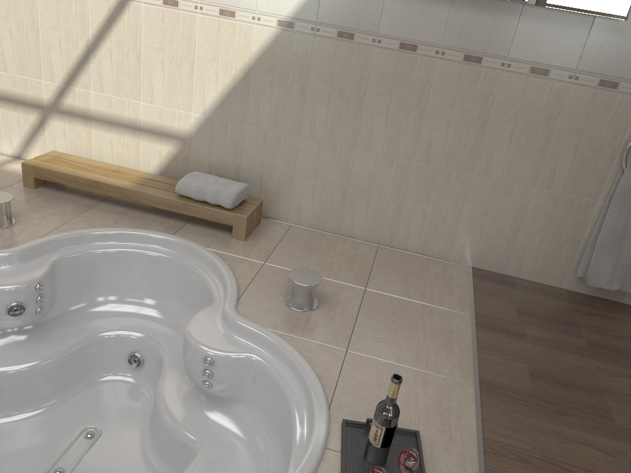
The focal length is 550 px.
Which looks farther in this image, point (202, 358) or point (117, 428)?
point (117, 428)

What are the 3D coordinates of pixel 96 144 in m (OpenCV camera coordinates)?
(-1.27, -0.53, 3.17)

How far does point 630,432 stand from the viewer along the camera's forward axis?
6.36 feet

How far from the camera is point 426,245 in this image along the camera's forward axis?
9.68 feet

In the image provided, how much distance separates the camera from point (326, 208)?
3.00 meters

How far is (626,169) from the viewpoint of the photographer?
251 centimetres

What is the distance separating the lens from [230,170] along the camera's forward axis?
3.04m

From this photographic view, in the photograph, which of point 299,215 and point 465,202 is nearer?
point 465,202

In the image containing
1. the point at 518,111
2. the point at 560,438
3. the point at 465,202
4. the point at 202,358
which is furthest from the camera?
the point at 465,202

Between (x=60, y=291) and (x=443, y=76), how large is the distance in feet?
6.81

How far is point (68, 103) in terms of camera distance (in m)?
3.11

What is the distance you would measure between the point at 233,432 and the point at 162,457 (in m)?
0.35

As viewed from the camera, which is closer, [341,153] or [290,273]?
[290,273]

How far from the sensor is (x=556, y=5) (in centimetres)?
230

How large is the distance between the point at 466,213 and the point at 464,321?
0.65 metres

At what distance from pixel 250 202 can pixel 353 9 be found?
42.7 inches

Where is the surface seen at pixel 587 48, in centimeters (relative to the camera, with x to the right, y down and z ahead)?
(120, -83, 241)

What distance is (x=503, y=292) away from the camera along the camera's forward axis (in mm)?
2737

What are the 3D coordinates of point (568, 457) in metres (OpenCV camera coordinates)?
(0.83, 0.72, 1.78)

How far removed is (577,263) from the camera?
2801 mm

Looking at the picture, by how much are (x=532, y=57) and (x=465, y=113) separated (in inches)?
14.7

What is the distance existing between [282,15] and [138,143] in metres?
1.11

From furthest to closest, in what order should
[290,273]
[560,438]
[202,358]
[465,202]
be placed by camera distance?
1. [465,202]
2. [290,273]
3. [202,358]
4. [560,438]
